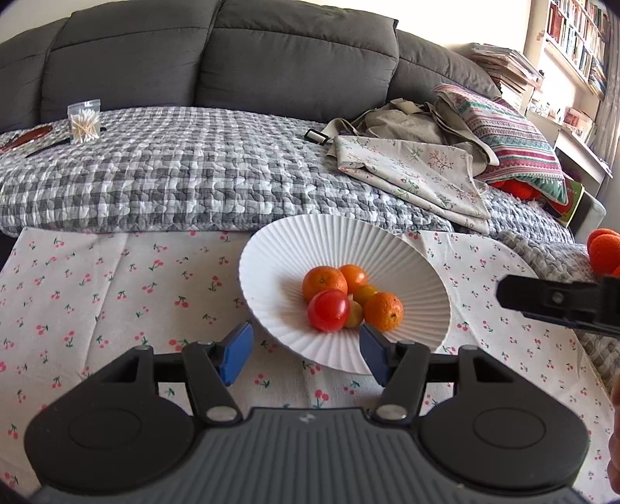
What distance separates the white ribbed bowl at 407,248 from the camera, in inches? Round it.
13 inches.
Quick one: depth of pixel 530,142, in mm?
555 millimeters.
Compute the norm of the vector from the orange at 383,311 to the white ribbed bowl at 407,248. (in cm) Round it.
12 centimeters.
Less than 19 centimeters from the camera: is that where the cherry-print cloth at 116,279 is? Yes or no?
No.
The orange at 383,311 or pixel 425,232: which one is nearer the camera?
The orange at 383,311.
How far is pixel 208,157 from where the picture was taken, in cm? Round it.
38 centimeters.
